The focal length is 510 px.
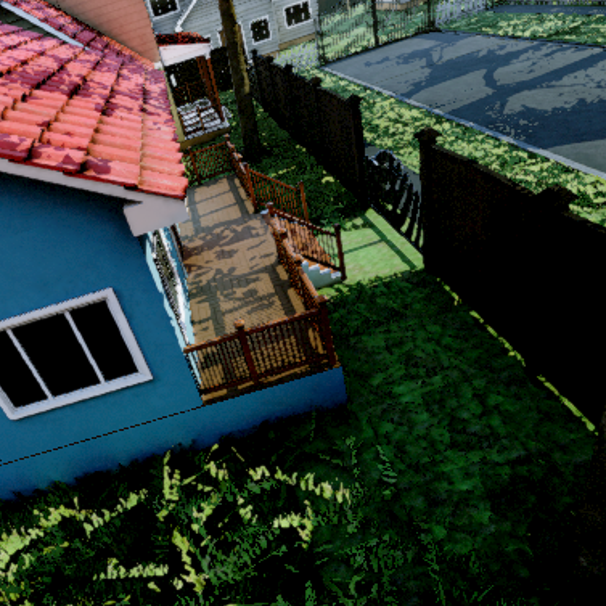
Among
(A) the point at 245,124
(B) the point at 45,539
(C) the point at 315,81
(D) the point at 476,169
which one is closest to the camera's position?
(B) the point at 45,539

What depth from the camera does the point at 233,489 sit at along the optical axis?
6.39 meters

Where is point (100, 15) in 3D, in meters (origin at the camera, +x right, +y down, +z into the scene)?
(-7.61, -10.58, 19.69)

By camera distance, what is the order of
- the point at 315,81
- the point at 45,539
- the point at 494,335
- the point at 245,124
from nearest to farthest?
the point at 45,539, the point at 494,335, the point at 315,81, the point at 245,124

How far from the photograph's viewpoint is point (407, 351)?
851cm

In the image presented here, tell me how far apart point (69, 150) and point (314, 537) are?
16.3 feet

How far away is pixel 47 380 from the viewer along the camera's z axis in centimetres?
620

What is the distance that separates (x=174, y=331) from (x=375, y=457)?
3073mm

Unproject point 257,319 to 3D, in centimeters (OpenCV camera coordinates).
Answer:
(-77, 30, 863)

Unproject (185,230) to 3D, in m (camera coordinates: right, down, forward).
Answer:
(-2.91, -1.73, 12.64)

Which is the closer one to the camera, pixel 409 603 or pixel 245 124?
pixel 409 603

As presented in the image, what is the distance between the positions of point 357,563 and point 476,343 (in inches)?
169

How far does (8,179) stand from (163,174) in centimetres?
155

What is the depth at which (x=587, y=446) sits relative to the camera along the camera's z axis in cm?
651

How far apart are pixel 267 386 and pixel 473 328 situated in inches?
146

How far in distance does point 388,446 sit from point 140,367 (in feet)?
11.2

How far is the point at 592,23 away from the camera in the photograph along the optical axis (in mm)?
25185

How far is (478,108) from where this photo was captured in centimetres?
1913

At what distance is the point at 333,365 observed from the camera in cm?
725

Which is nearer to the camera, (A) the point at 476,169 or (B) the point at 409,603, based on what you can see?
(B) the point at 409,603

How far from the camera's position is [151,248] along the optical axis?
655cm

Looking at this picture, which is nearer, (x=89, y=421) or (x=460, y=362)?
(x=89, y=421)

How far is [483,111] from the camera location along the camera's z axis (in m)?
18.7
